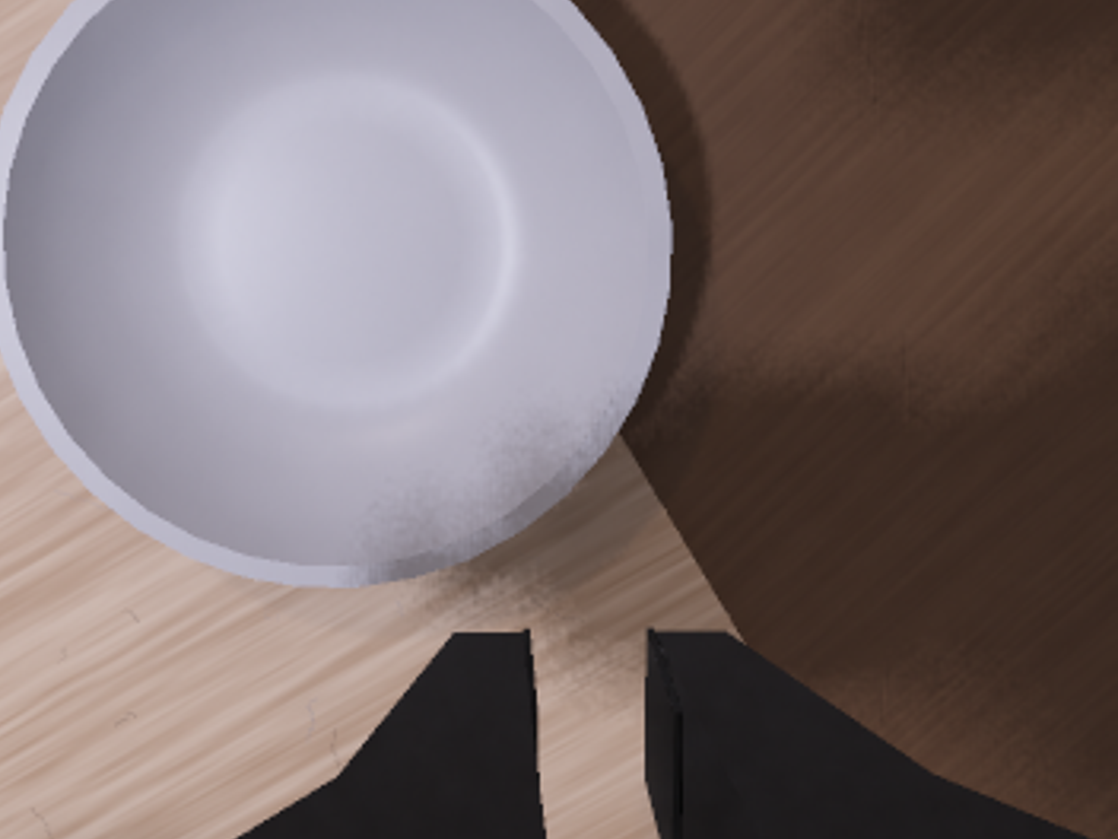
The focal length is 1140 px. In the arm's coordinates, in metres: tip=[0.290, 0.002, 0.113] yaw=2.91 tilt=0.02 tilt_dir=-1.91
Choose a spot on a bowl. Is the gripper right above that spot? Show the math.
Bowl: pixel (325, 243)
Where the gripper would land: (552, 523)
Gap right in the image ≈ -0.033 m
Gap up in the image ≈ 0.044 m
Image right, in the arm's axes = (cos(yaw), sin(yaw)) = (cos(2.91), sin(2.91)) = (-0.973, 0.230)
Image up, in the arm's axes = (-sin(yaw), cos(yaw)) = (-0.230, -0.973)
Move = gap right × image right + gap up × image up = -0.033 × (-0.973, 0.230) + 0.044 × (-0.230, -0.973) = (0.022, -0.050) m
Goal = tip + move = (0.290, 0.002) + (0.022, -0.050) = (0.312, -0.048) m
Distance to move = √(0.022² + (-0.050)²) = 0.055 m
Lined up (within 0.02 m)? 0.055 ≥ 0.02, so no
